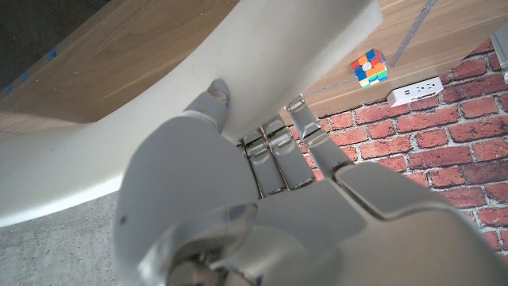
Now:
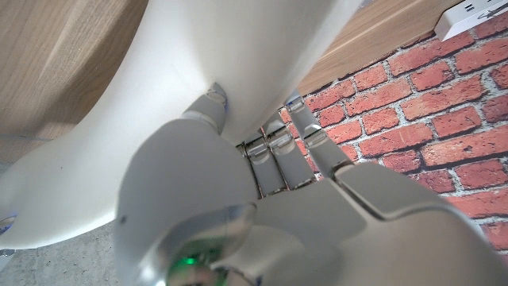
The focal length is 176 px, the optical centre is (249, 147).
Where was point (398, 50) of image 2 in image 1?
[363, 105]
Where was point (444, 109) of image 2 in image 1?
[386, 155]
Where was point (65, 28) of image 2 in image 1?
[135, 81]
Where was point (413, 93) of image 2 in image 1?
[369, 139]
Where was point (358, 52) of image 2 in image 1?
[335, 104]
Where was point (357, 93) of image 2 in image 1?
[331, 131]
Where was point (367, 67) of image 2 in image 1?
[340, 113]
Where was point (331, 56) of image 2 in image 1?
[316, 105]
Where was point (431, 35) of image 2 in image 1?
[384, 100]
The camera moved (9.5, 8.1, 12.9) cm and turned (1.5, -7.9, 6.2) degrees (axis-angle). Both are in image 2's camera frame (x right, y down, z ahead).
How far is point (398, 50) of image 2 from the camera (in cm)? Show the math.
Same point in image 1: (363, 105)
Lens distortion: small, but non-square pixels can throw off triangulation
Depth by eye ≈ 56.3 cm
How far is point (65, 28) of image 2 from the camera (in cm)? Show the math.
Same point in image 1: (135, 81)
Lens distortion: small, but non-square pixels can throw off triangulation
Depth by eye ≈ 28.5 cm
